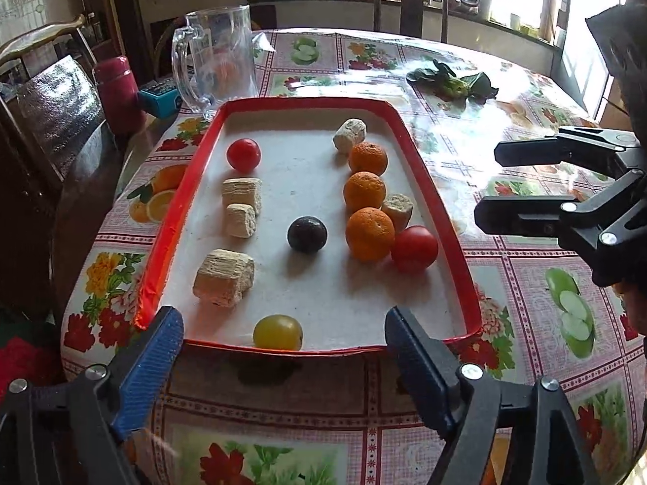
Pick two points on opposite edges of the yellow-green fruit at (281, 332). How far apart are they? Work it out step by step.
True span ~ 2.8 cm
Endpoints: (253, 332), (303, 332)
Apparent span = 303 - 253 = 50 px
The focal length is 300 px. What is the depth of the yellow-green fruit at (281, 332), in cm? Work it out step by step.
Distance = focal length * true span / apparent span = 300 * 2.8 / 50 = 16.8 cm
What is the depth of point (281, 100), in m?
0.347
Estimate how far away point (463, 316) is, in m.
0.162
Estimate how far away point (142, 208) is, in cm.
26.9
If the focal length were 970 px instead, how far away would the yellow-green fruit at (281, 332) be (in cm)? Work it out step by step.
Distance = focal length * true span / apparent span = 970 * 2.8 / 50 = 54.3 cm
